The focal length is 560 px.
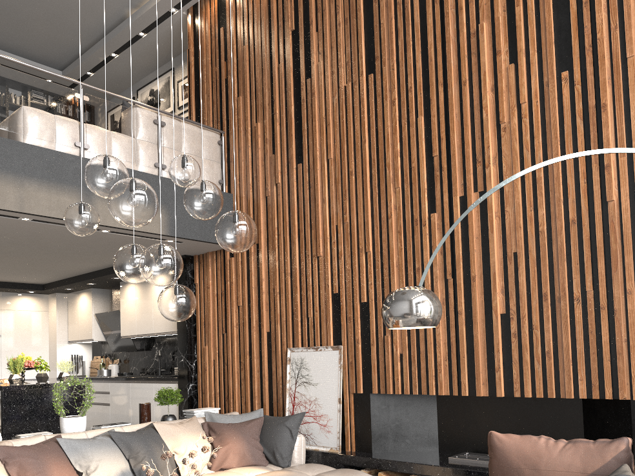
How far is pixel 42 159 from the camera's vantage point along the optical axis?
16.6 ft

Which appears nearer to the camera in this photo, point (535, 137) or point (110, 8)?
point (535, 137)

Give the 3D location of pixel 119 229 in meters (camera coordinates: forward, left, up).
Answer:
(5.56, 1.92, 0.07)

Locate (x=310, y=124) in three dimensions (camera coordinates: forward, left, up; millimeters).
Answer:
(5930, 68, 1118)

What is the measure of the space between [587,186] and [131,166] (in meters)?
4.16

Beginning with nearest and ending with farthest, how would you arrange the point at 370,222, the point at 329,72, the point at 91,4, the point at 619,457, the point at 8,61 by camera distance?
the point at 619,457
the point at 370,222
the point at 329,72
the point at 91,4
the point at 8,61

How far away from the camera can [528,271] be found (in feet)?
13.8

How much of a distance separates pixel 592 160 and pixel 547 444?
2.06 m

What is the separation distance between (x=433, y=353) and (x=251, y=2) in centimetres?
451

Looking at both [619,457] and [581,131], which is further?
[581,131]

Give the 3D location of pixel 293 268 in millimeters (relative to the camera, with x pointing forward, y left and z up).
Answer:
(5841, 249, -318)

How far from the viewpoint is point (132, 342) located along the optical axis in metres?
8.34

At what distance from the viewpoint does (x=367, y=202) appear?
17.3 feet

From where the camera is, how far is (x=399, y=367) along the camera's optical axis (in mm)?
4807

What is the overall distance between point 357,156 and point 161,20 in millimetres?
3940

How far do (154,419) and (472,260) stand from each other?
4.70 m

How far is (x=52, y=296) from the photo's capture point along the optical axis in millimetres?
9367

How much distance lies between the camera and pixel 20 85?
16.8 ft

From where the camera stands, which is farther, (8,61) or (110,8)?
(8,61)

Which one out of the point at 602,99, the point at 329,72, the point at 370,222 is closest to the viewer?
the point at 602,99

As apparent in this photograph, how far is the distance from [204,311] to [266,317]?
1121 mm

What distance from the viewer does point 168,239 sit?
6.06 meters

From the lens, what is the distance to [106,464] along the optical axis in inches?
160
